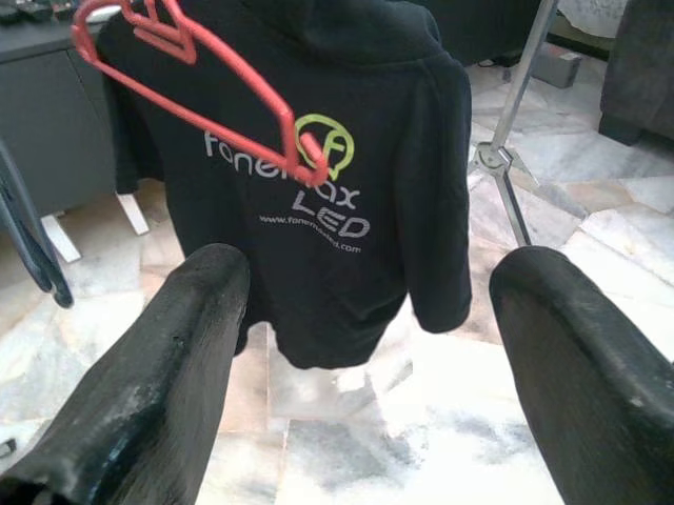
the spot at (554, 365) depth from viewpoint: 7.5 cm.
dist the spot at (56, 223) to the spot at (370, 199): 93.0 cm.
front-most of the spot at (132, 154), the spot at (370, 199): The spot at (370, 199).
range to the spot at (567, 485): 7.3 cm.
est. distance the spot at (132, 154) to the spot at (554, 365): 53.4 cm.
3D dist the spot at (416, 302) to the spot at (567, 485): 36.8 cm.
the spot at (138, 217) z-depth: 112.7 cm.
